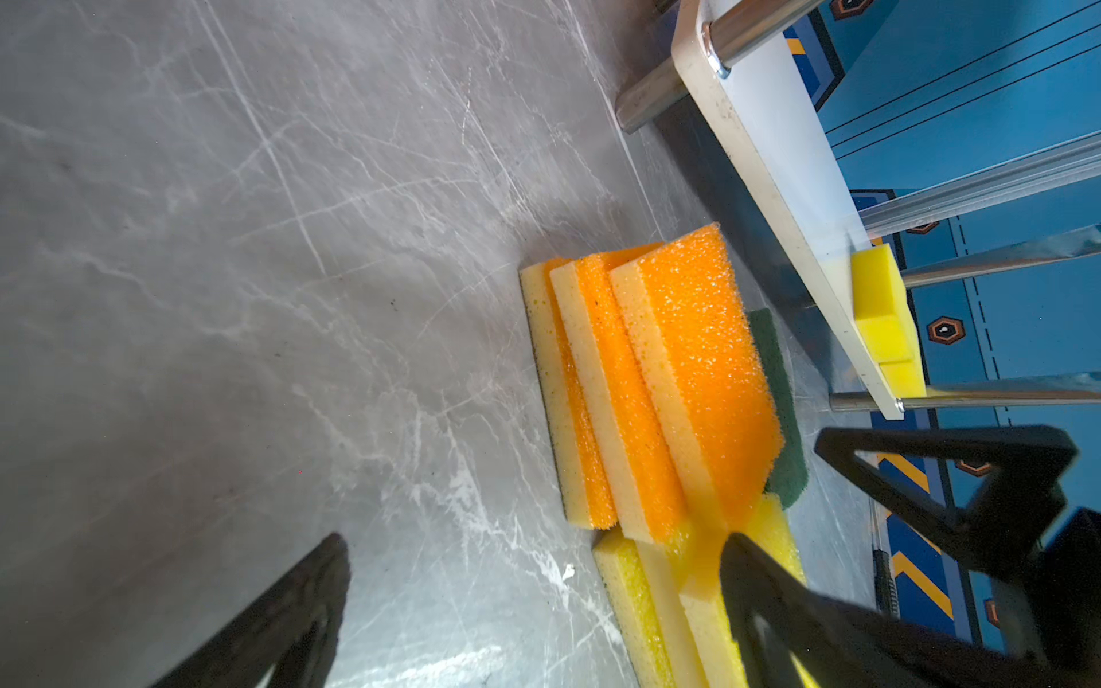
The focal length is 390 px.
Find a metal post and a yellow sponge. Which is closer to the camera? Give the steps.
Metal post: pixel (743, 32), depth ~ 20.8 cm
Yellow sponge: pixel (881, 311), depth ~ 35.0 cm
Depths: 20.8 < 35.0
Closer: metal post
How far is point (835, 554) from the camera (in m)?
0.427
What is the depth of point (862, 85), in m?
0.525
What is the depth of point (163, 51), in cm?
11.2
